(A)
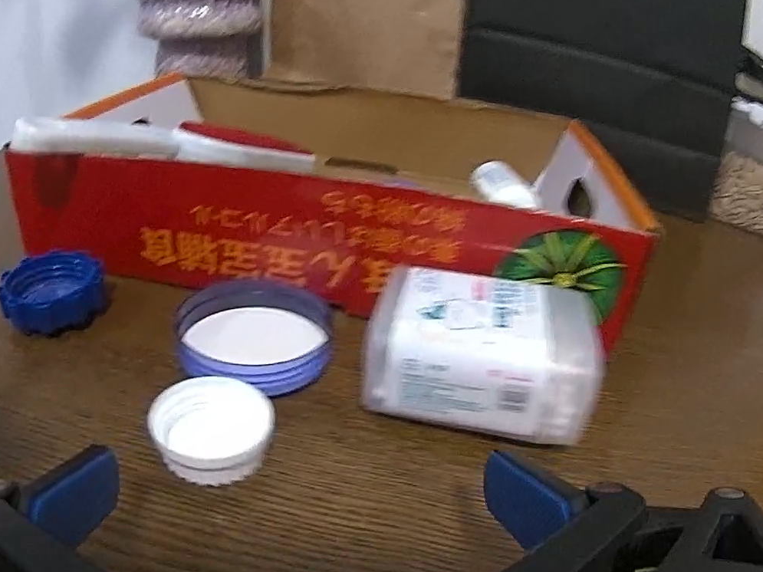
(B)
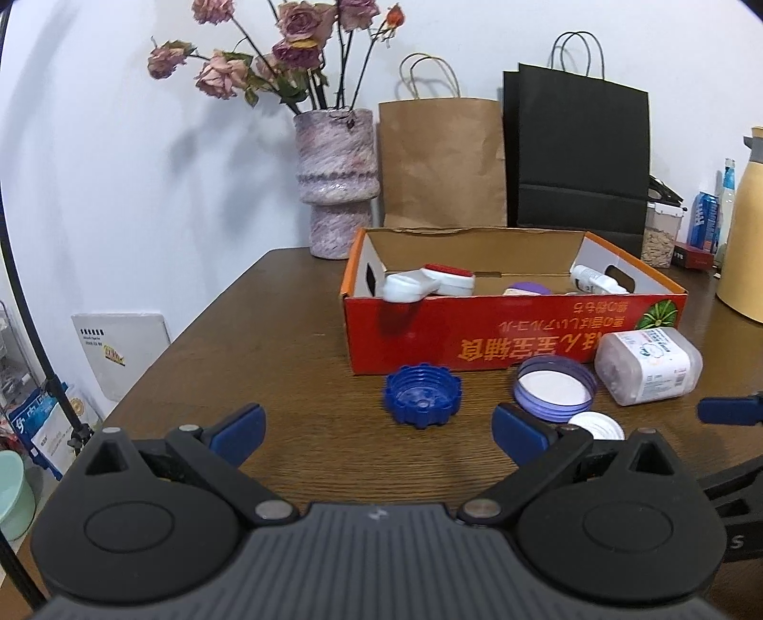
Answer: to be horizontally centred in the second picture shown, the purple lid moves left.
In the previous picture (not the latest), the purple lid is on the left.
